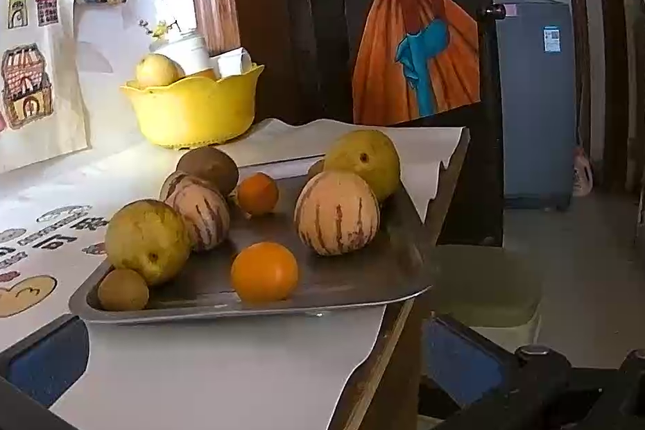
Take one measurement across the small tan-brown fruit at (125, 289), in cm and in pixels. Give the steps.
Actual size ≈ 2.9 cm
Endpoints: (97, 289), (148, 289)
Size in pixels = 148 − 97 = 51 px
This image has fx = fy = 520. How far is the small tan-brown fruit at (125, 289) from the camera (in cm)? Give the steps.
Distance from the camera = focal length × actual size / size in pixels = 520 × 2.9 / 51 = 29.6 cm
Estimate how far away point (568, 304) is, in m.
1.255
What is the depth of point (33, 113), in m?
0.621
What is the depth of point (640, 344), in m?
0.999
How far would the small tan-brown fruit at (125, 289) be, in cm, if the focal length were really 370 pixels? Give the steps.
Distance from the camera = focal length × actual size / size in pixels = 370 × 2.9 / 51 = 21.0 cm
